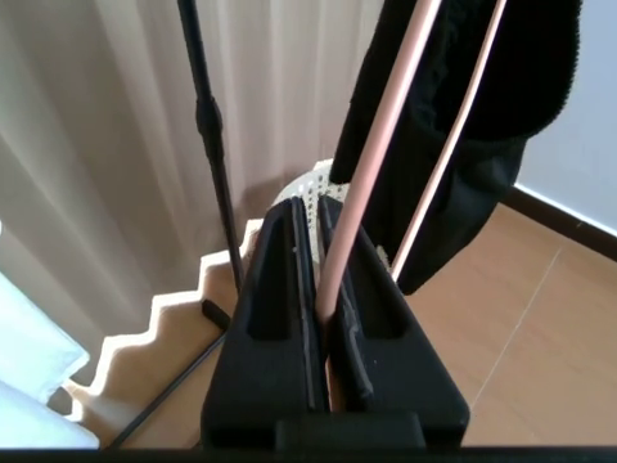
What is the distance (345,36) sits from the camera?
1234mm

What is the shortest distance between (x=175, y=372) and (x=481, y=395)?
81.9cm

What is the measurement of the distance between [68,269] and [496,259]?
1.245 m

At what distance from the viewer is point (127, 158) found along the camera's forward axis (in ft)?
2.670

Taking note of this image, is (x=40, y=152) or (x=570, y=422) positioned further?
(x=570, y=422)

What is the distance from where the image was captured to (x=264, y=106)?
1.092 m

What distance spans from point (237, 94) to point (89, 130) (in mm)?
369

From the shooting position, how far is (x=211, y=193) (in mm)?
1123

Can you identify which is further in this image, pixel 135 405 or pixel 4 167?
pixel 135 405

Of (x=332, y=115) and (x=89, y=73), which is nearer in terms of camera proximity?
(x=89, y=73)

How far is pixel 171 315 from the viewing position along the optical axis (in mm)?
1248

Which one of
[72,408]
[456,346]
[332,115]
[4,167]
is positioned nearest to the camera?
[4,167]

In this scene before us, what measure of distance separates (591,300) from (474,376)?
471 mm

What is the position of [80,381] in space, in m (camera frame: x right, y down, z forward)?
(-0.580, 0.381, 1.028)

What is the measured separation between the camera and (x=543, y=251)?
1439mm

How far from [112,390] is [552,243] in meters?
1.439

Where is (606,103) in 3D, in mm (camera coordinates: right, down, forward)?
(791, -341, 1173)

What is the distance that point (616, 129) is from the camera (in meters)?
1.193

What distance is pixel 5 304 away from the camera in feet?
1.957

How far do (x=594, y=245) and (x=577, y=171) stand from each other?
0.271 m

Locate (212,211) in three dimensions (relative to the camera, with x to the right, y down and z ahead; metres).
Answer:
(-0.273, -0.058, 1.187)

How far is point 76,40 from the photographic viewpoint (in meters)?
0.589

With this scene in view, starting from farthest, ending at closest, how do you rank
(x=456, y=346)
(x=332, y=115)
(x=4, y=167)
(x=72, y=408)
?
(x=332, y=115) → (x=456, y=346) → (x=72, y=408) → (x=4, y=167)
